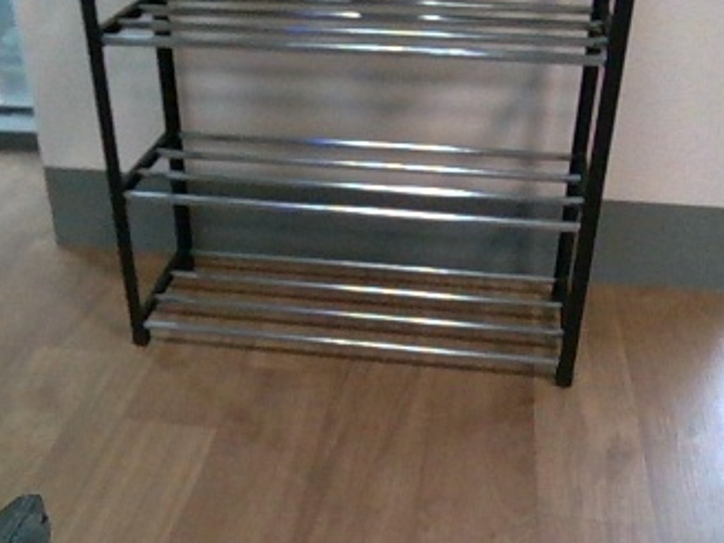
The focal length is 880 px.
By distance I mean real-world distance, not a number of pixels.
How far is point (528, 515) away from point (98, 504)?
40.0 cm

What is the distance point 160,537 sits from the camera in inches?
30.31

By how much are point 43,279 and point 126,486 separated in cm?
45.4

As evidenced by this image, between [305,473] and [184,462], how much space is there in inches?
4.82

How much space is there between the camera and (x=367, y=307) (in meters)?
1.115

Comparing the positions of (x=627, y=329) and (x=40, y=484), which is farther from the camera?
(x=627, y=329)

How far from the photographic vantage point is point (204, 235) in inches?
47.78

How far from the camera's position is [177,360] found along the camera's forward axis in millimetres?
1014

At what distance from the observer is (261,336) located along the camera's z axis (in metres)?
1.040

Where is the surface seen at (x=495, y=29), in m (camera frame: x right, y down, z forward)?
(0.146, -0.264, 0.985)

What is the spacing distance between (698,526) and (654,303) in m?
0.404

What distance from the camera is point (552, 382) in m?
0.982

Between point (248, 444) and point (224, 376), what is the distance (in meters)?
0.126

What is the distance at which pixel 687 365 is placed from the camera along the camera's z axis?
1.013m

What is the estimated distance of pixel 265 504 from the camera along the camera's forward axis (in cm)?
80.8

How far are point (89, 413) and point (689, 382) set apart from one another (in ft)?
2.165

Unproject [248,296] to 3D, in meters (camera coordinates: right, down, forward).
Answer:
(-0.148, 0.034, 1.143)

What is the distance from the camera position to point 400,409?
3.078ft

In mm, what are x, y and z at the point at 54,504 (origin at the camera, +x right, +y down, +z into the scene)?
(-289, 218, 803)

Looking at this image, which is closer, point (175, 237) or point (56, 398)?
point (56, 398)

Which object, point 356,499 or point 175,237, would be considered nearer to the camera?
point 356,499
